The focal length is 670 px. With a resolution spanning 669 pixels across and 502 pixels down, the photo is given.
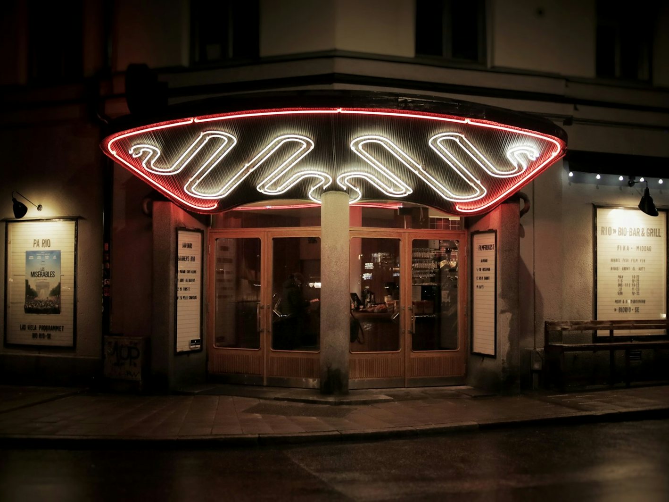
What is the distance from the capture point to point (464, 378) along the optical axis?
1248 centimetres

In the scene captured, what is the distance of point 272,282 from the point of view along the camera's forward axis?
1242 centimetres

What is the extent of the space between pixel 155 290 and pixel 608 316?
8798 millimetres

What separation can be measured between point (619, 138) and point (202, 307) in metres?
8.96

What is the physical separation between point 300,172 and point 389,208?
2.24 meters

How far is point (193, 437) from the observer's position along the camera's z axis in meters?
8.61

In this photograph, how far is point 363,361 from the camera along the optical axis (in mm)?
12061

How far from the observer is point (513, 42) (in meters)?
12.6

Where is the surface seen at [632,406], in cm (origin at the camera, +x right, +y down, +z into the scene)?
(467, 244, 1036)

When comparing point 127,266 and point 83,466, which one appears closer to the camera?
point 83,466

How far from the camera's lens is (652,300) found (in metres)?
13.6

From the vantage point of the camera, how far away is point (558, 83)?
12779 millimetres

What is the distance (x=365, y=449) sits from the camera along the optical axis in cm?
833

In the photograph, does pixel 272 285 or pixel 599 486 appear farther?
pixel 272 285

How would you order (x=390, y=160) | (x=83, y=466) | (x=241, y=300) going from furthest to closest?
(x=241, y=300) > (x=390, y=160) > (x=83, y=466)

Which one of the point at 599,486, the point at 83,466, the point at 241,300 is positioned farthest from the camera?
the point at 241,300

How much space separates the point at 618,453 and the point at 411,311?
501cm

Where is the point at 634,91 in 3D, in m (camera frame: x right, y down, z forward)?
(6.14, -3.27, 13.55)

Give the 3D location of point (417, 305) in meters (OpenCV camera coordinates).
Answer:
(1.55, 1.02, 12.39)

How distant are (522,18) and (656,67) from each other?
11.1ft

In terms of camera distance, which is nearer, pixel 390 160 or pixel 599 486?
pixel 599 486

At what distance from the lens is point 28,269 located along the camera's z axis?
1346cm

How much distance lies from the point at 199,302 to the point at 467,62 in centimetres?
679
